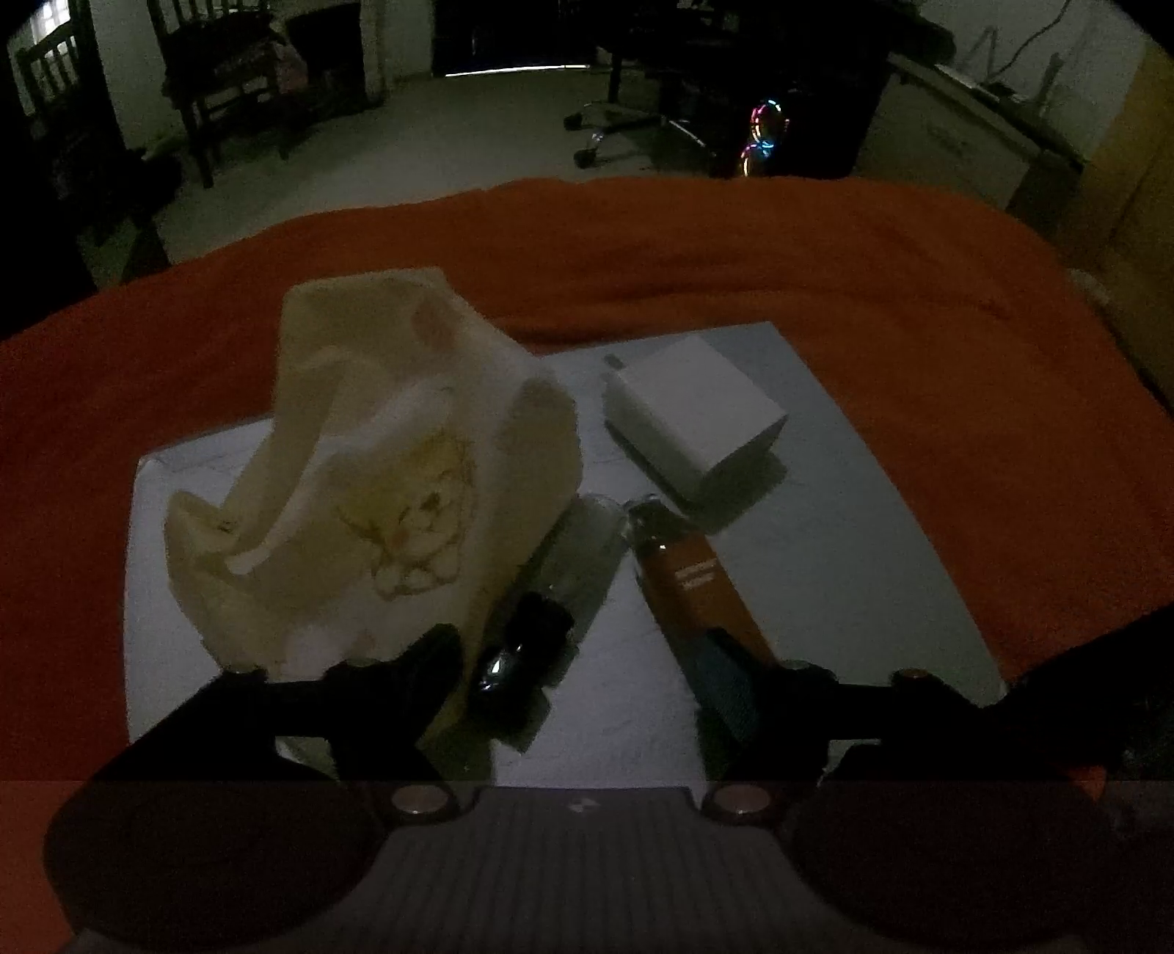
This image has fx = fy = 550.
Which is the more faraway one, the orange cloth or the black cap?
orange cloth

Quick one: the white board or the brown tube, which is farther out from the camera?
white board

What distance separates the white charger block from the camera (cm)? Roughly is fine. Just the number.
22

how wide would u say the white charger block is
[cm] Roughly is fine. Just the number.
7

